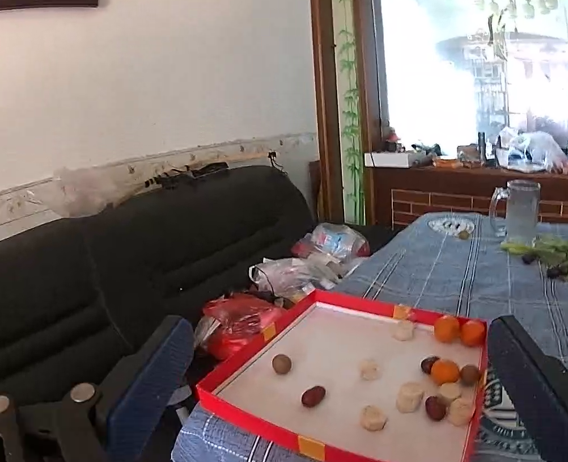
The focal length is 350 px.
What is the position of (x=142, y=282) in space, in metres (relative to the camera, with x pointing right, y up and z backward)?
(-0.420, -0.151, -0.958)

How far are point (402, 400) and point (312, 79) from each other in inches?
72.79

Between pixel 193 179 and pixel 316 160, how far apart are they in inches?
36.27

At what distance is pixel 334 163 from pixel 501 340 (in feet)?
5.778

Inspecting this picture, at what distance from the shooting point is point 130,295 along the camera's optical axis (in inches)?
36.14

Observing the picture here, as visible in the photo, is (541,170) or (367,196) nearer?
(541,170)

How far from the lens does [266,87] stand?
1642 mm

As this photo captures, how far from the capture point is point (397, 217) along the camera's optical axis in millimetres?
1548

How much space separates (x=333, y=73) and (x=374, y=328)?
5.092 feet

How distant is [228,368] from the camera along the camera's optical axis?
0.364 meters

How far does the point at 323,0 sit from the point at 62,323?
71.28 inches

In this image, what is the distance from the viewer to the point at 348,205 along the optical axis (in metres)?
1.862

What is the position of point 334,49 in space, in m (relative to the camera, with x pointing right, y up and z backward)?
(0.237, 0.950, -1.641)

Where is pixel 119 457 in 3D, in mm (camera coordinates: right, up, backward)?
(-41, -52, -63)

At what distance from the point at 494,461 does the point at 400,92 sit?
5.508 ft

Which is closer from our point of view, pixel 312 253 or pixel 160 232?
pixel 160 232

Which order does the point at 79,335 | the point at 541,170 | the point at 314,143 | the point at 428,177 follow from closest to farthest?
the point at 79,335
the point at 541,170
the point at 428,177
the point at 314,143

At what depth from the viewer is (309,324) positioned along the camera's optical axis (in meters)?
0.474

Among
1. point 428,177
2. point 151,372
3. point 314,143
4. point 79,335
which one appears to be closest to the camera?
point 151,372

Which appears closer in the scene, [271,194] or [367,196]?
[271,194]

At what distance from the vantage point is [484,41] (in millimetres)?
1195

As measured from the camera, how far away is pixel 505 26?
110.3 cm

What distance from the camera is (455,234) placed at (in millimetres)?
780
